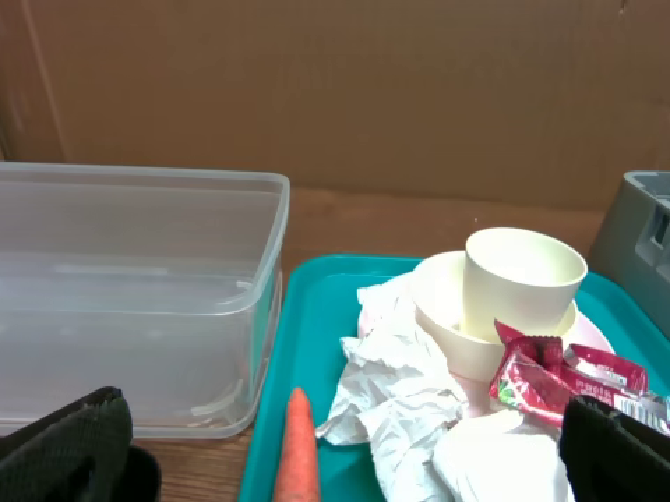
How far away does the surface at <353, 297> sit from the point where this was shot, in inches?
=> Around 16.0in
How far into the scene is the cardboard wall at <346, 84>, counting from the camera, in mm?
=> Around 561mm
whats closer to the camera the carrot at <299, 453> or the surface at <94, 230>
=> The carrot at <299, 453>
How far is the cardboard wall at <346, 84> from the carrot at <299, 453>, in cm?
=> Around 44.8cm
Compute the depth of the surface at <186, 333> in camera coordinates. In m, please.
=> Around 0.238m
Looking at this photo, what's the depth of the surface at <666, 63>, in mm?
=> Around 506mm
